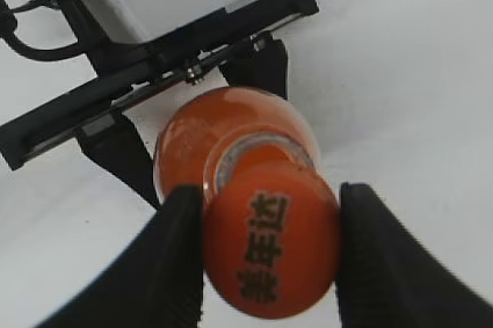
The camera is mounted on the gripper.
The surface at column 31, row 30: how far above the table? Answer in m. 0.000
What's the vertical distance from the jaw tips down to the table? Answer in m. 0.257
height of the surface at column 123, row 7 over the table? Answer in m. 0.200
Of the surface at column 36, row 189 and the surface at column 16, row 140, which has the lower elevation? surface at column 36, row 189
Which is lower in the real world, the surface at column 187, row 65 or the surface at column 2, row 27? surface at column 2, row 27
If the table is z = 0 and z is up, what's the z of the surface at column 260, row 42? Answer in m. 0.117
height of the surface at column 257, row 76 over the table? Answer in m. 0.113
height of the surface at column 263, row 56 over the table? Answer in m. 0.116
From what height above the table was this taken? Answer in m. 0.377
